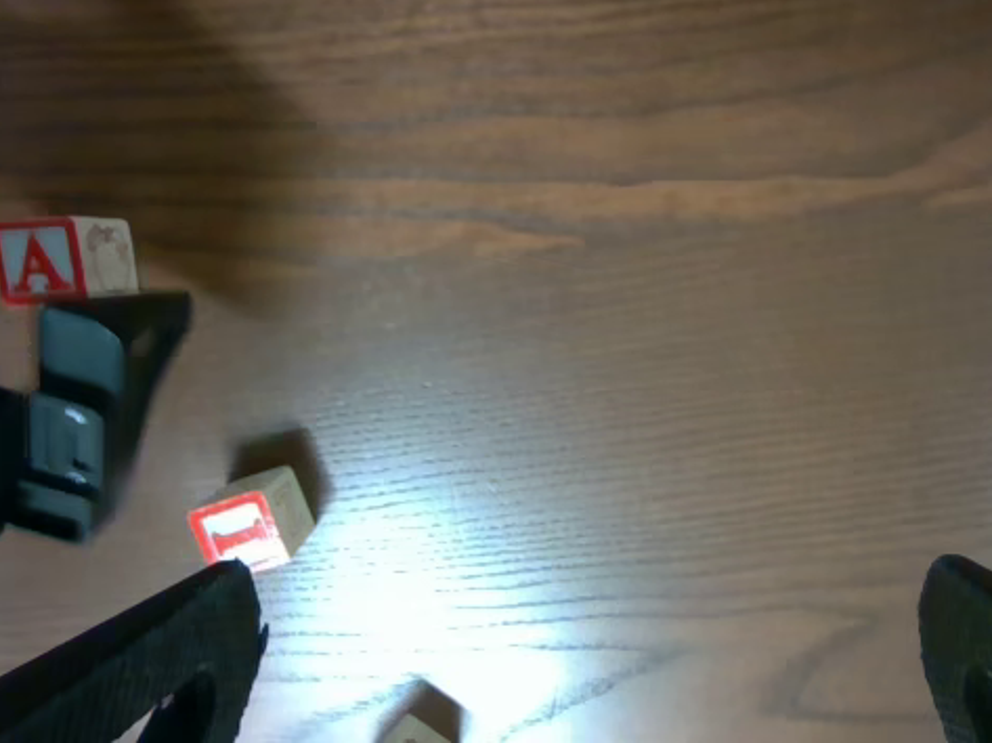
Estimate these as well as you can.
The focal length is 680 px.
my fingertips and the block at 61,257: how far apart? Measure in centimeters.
23 centimetres.
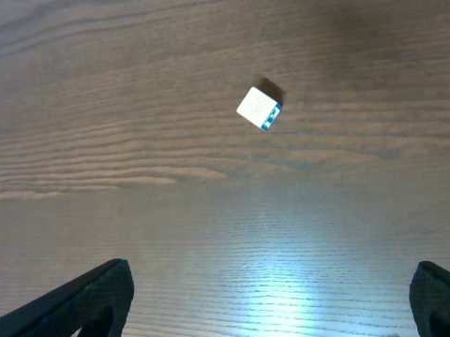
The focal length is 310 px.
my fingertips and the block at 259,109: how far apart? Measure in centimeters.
22 centimetres.
